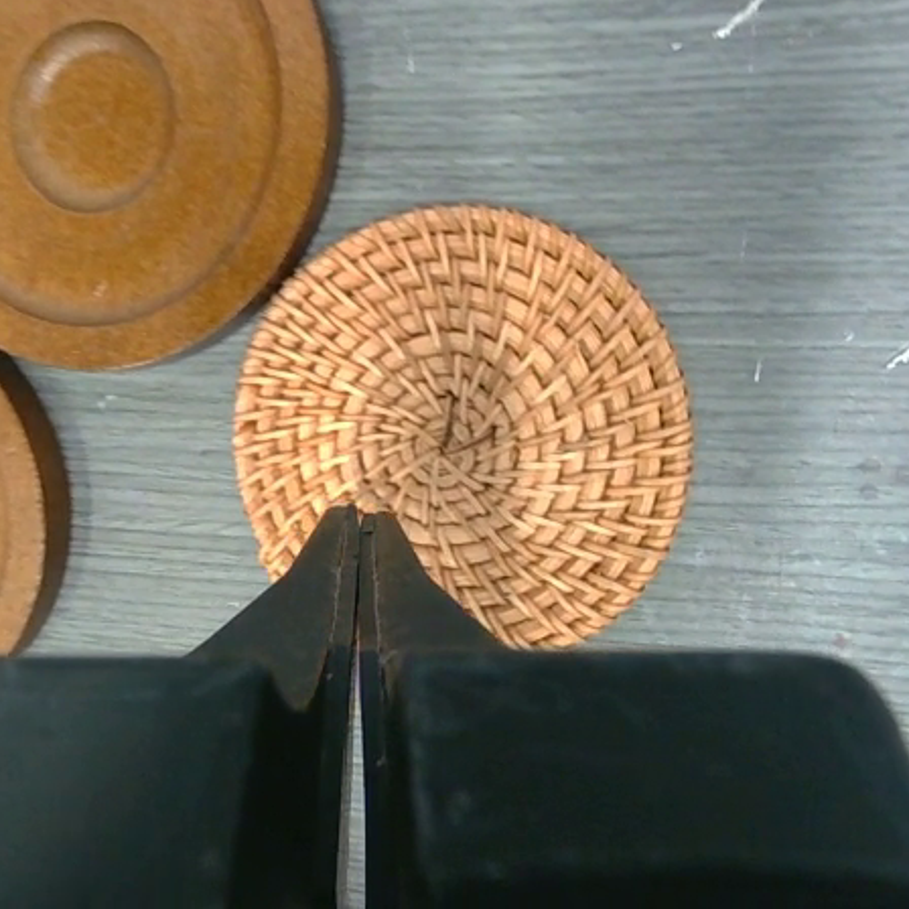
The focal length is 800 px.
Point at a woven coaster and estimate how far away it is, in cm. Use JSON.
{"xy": [459, 372], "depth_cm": 16.5}
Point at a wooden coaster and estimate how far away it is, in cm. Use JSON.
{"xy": [104, 112], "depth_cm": 17.5}
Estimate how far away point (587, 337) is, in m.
0.159
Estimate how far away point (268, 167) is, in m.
0.163
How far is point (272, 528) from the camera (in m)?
0.179
